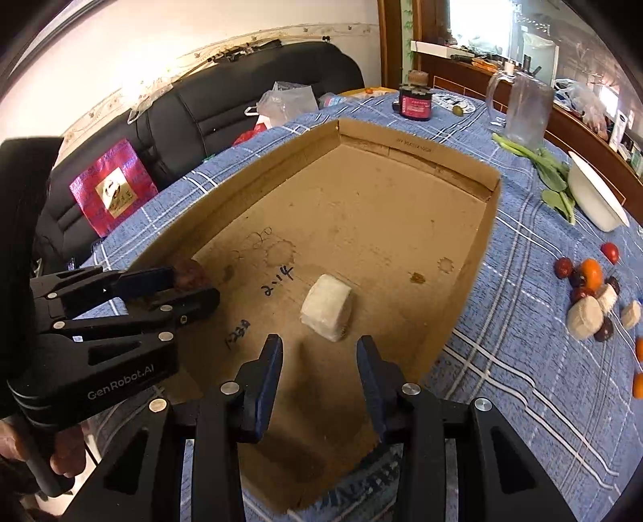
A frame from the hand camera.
The pale chunk seen at <328, 307>: less than 11 in from camera? Answer yes or no.

yes

does pixel <146, 342> sit further than 5 in away from the lens
Answer yes or no.

no

Depth reading at pixel <381, 168>, in inches? Leave out the unit.

9.8

What is the depth value of pixel <408, 147>, in inches? Leave out the unit.

9.1

Estimate depth: pixel <306, 254>. [inches] Leave out the unit.

7.4

What depth does the camera see pixel <322, 329> at, in inches? Leave out the unit.

5.4

Range to pixel <335, 243>, in inches? Leave out the unit.

7.5

What's the camera depth reading for pixel <216, 292>, in inches? Leave out the unit.

6.1

